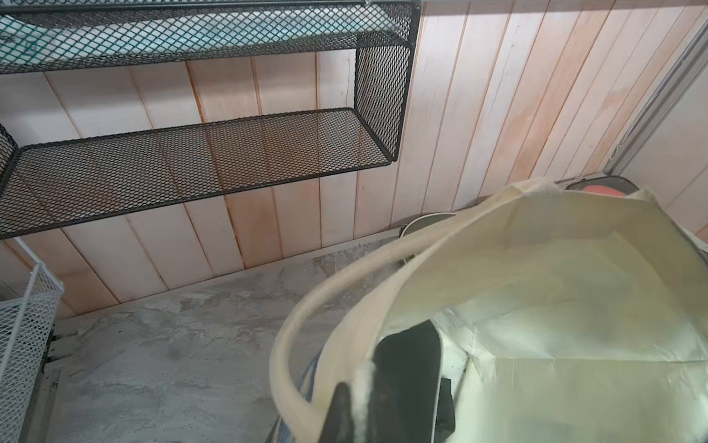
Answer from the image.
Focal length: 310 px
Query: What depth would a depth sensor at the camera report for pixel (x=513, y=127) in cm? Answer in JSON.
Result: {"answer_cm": 55.2}
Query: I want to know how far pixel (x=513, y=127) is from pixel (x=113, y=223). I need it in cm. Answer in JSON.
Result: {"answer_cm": 62.7}
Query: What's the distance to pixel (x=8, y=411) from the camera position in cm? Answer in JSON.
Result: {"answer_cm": 23.6}
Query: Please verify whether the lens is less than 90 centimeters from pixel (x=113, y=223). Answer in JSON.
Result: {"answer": true}
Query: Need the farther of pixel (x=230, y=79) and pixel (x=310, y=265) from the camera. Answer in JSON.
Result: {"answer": "pixel (x=310, y=265)"}
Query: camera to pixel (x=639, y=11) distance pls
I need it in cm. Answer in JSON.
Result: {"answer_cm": 48.5}
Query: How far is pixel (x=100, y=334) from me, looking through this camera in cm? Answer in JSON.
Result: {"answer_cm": 43.8}
